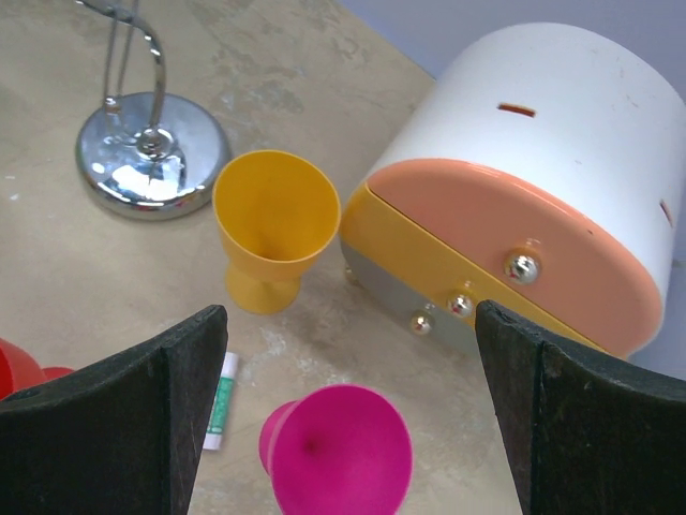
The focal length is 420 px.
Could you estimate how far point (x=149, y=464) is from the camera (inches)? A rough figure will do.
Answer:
4 in.
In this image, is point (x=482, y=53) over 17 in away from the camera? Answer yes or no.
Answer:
No.
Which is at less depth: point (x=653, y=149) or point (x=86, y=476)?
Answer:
Point (x=86, y=476).
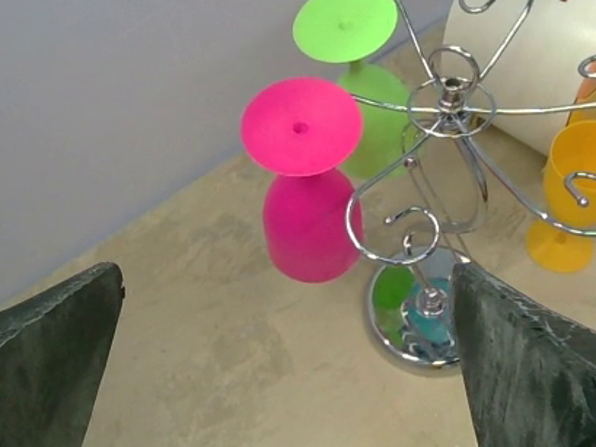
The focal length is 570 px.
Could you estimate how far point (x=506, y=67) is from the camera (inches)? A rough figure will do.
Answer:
23 in.
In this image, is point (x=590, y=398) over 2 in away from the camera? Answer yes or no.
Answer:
Yes.
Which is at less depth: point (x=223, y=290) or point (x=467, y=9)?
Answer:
Point (x=467, y=9).
